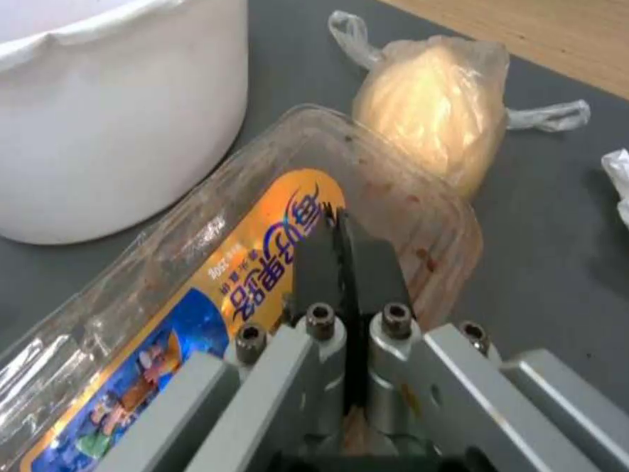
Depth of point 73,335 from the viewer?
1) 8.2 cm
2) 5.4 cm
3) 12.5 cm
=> 3) 12.5 cm
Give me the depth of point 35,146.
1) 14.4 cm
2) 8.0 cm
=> 1) 14.4 cm
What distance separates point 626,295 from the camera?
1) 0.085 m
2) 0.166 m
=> 2) 0.166 m
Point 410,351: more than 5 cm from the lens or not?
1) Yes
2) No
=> 1) Yes
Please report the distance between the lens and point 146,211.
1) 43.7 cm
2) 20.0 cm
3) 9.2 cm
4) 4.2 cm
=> 2) 20.0 cm
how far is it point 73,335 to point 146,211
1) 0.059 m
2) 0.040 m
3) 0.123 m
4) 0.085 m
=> 4) 0.085 m
